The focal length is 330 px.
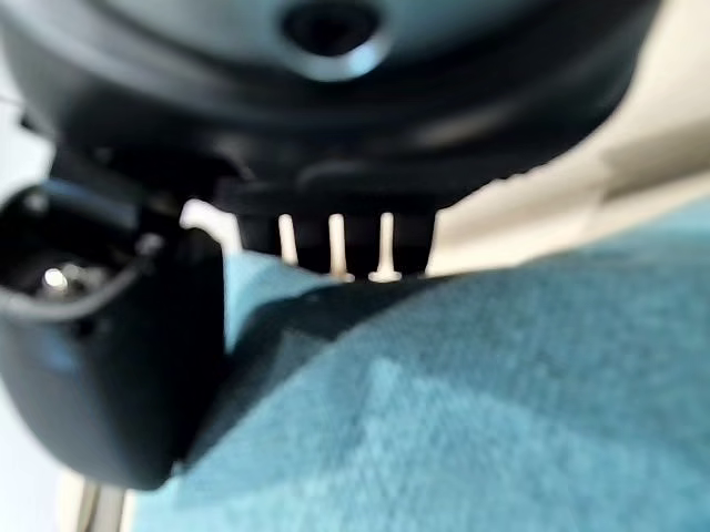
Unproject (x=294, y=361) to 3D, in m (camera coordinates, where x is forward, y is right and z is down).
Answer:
(0.079, -0.014, 0.020)

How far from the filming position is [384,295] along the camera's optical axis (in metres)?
0.084

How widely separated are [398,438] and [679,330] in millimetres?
56

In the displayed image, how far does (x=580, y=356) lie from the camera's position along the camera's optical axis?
64 mm

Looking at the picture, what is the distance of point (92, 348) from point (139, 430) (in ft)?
0.074

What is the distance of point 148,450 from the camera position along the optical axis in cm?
7.2

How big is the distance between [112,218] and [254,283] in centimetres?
4.5

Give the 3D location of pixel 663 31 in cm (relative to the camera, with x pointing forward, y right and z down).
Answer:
(21.4, 20.3, -16.2)

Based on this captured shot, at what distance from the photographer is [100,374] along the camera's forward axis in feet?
0.198

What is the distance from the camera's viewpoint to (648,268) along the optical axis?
70 mm

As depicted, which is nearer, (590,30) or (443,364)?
(590,30)

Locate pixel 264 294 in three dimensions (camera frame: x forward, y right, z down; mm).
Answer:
(96, -26, 5)

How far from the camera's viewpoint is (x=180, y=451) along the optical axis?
7.8 cm

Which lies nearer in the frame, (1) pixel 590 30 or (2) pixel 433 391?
(1) pixel 590 30

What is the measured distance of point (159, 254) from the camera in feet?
0.205

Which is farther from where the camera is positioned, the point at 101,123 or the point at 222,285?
the point at 222,285

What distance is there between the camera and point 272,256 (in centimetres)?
11.7

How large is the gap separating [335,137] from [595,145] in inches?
11.75

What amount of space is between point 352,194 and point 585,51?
0.048m

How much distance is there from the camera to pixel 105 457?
7.0 cm
